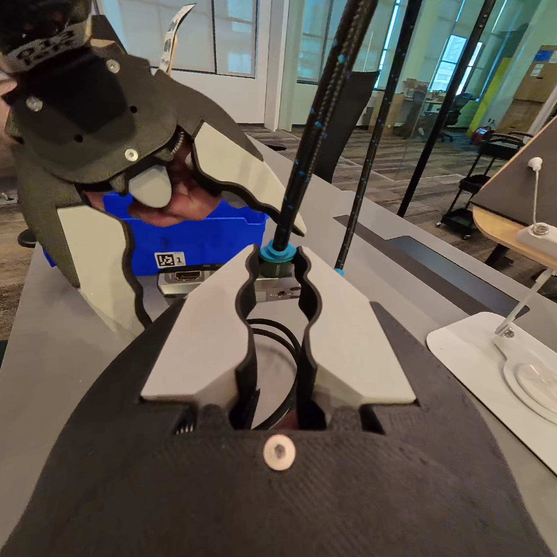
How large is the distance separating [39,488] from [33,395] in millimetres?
289

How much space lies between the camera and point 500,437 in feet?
0.873

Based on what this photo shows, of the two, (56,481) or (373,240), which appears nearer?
(56,481)

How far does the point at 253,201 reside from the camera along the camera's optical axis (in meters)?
0.164

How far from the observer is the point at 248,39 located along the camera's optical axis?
420.1 cm

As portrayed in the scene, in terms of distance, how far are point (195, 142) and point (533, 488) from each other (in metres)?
0.390

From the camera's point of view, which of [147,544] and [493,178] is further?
[493,178]

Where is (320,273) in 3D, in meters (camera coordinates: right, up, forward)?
(0.018, 0.002, 0.109)

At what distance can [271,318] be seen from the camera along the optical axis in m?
0.361

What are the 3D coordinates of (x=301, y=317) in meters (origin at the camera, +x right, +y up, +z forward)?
(0.032, -0.053, 0.366)

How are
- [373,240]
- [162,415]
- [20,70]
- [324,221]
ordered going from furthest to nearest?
[324,221]
[373,240]
[20,70]
[162,415]

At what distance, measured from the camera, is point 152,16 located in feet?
11.625

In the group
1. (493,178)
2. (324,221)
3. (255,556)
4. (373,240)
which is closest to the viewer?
(255,556)

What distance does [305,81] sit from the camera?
188.49 inches

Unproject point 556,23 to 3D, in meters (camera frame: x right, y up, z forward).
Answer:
(3.970, 3.663, 3.638)

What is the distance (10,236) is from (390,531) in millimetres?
2265

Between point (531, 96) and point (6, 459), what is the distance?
6.655 meters

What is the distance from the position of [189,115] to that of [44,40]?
0.207 ft

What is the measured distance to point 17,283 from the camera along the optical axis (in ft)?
4.206

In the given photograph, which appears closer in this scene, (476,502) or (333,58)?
(476,502)

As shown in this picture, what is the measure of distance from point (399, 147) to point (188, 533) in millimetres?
5763

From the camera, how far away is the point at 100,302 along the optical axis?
0.453 ft

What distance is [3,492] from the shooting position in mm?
199
